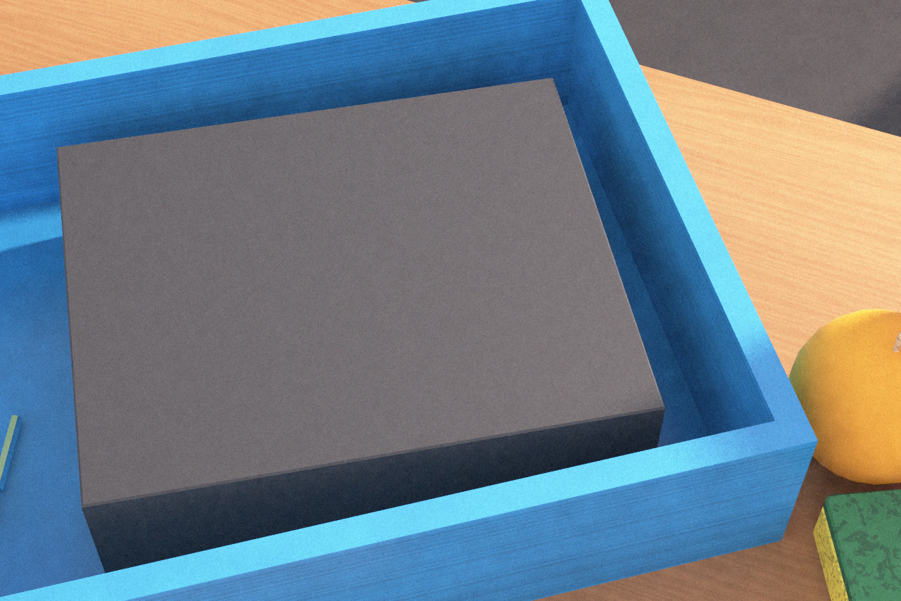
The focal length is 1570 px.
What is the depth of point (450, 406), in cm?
59.1
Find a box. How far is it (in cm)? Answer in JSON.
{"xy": [339, 317], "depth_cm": 61.6}
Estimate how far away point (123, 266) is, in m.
0.631
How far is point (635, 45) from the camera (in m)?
2.103
